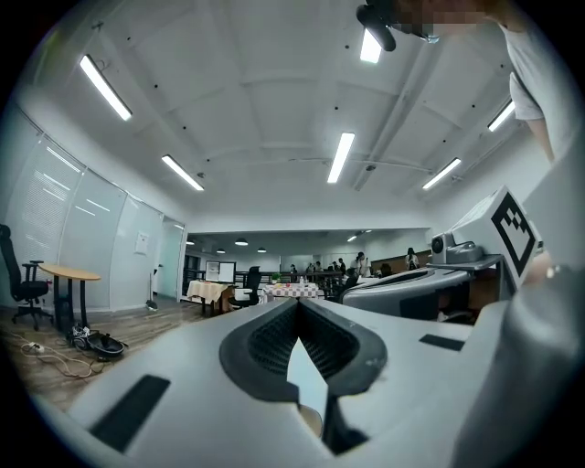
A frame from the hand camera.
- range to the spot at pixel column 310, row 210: 374 cm
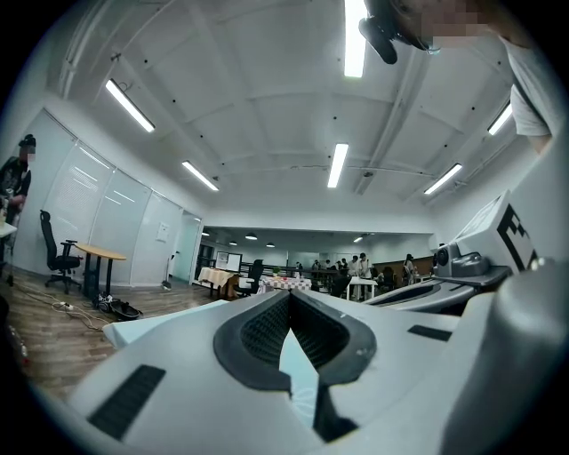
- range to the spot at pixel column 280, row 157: 317 cm
